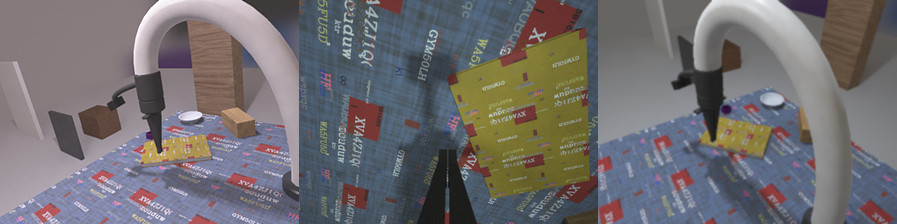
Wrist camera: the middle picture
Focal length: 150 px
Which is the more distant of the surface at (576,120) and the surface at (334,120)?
the surface at (334,120)
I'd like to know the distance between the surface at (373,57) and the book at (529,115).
18.1 centimetres
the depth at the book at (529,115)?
17.1 centimetres
